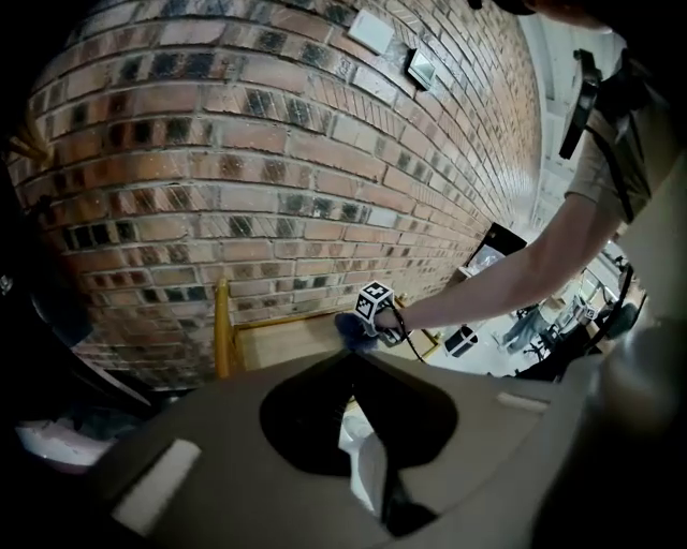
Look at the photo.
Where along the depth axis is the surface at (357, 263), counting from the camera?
Close to 566 mm.

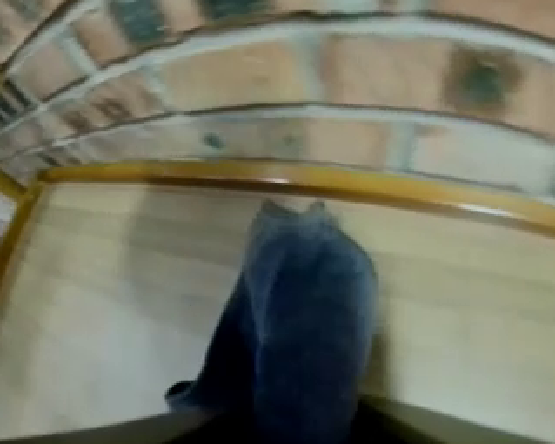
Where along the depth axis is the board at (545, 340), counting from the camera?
Close to 71 mm.

